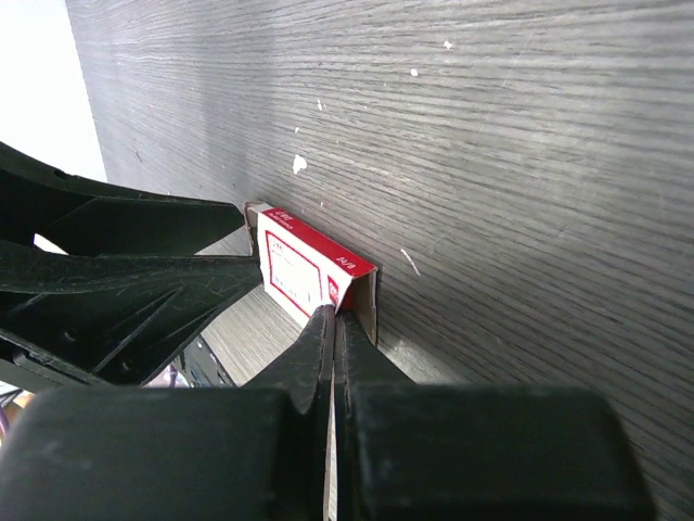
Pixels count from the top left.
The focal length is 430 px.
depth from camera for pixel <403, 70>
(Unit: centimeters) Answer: roughly 10.8 centimeters
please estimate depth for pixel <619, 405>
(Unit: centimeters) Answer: roughly 8.4 centimeters
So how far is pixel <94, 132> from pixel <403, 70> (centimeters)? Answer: roughly 70.3 centimeters
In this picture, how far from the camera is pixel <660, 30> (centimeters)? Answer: roughly 6.4 centimeters
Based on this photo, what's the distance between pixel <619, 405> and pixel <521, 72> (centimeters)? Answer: roughly 6.9 centimeters
